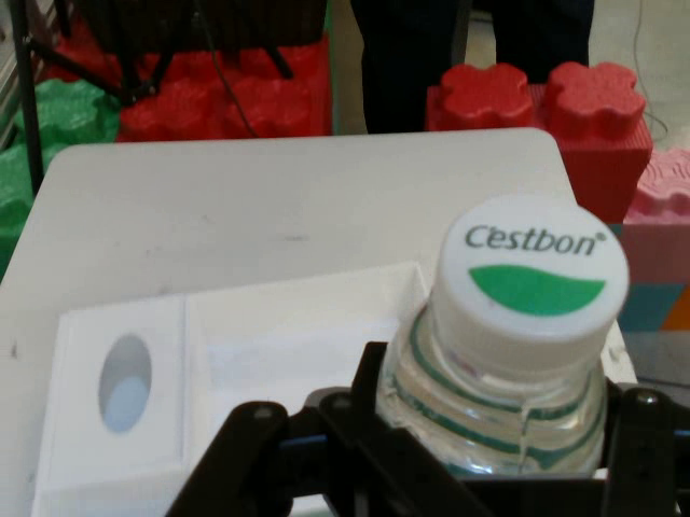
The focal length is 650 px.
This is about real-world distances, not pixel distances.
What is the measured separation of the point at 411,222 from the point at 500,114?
273 mm

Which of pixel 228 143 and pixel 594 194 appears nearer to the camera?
pixel 228 143

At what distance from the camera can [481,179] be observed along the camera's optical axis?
73.2 centimetres

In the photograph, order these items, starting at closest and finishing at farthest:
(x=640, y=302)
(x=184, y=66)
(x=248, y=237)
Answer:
(x=248, y=237) → (x=184, y=66) → (x=640, y=302)

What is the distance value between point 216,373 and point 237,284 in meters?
0.102

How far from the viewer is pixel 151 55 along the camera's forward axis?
1.025 metres

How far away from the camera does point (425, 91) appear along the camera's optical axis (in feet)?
3.338

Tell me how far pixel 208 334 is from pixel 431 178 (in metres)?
0.313

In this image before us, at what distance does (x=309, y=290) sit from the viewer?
55.5cm

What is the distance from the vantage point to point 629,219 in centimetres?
101.9

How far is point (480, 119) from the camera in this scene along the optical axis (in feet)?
2.883

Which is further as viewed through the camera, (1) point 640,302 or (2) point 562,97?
(1) point 640,302

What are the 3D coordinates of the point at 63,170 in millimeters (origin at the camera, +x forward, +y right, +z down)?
(773, -332, -103)

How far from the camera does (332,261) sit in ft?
2.184

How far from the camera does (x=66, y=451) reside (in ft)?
1.517

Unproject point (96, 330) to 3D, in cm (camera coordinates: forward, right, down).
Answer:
(52.9, -20.1, 5.8)

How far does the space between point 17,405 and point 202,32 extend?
2.067 ft

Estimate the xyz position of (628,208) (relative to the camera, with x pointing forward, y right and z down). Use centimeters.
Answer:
(98.6, 42.3, -7.4)

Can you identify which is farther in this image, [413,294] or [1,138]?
[1,138]

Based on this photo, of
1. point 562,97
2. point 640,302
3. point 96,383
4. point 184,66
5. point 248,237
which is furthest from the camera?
point 640,302

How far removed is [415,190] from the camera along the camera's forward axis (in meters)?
0.726

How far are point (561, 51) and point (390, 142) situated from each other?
40.3cm

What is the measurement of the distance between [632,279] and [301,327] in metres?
0.758
